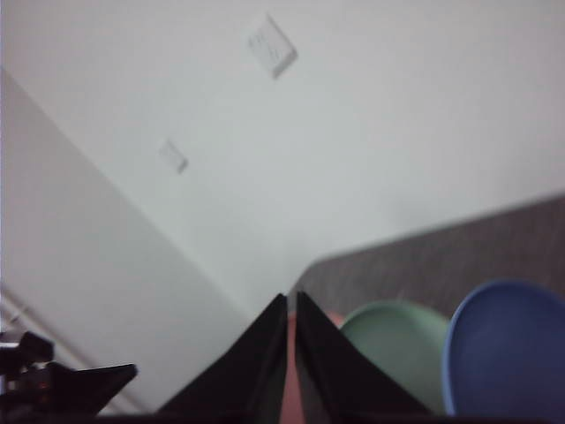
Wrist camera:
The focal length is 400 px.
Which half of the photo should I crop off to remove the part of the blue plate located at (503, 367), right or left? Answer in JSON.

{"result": "right"}

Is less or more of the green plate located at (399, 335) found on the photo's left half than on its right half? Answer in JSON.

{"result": "less"}

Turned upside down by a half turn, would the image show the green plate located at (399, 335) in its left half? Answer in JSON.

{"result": "yes"}

